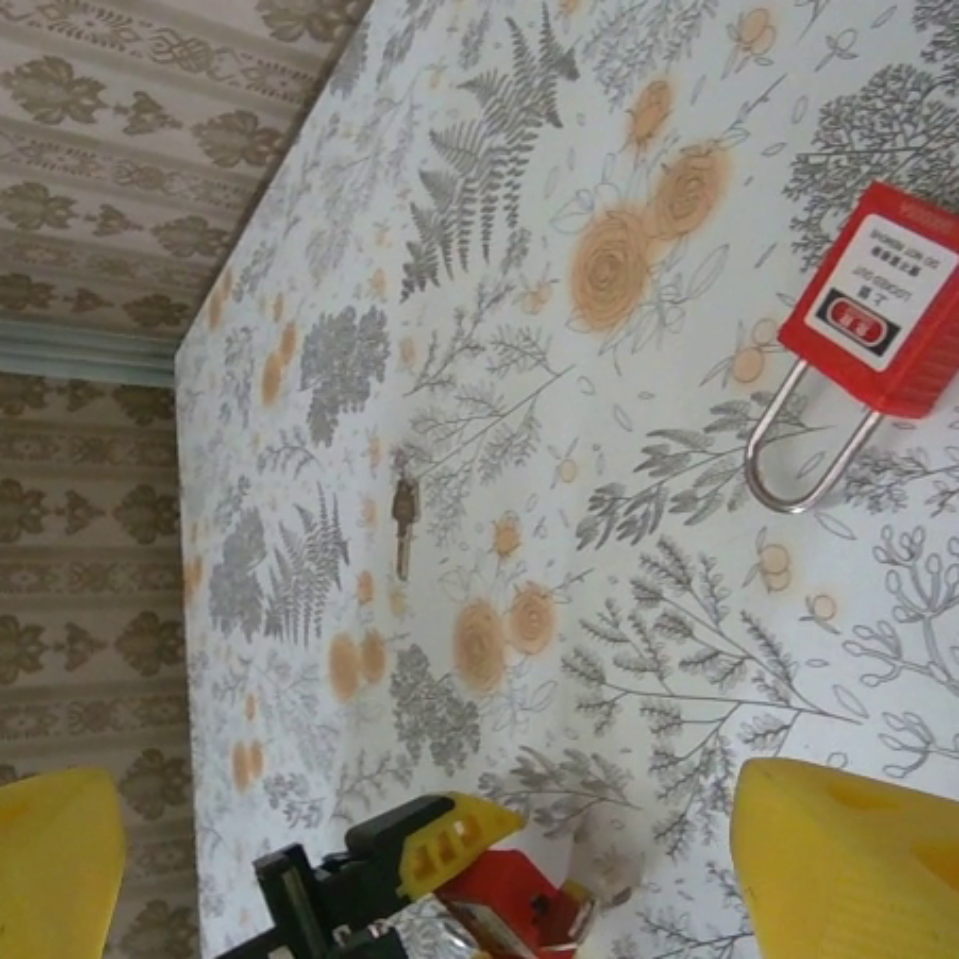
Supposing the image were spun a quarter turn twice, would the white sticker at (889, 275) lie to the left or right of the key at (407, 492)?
left
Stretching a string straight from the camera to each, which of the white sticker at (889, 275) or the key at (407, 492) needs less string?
the white sticker
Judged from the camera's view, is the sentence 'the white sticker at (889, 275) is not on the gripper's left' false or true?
true
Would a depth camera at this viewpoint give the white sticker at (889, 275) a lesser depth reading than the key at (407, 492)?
yes
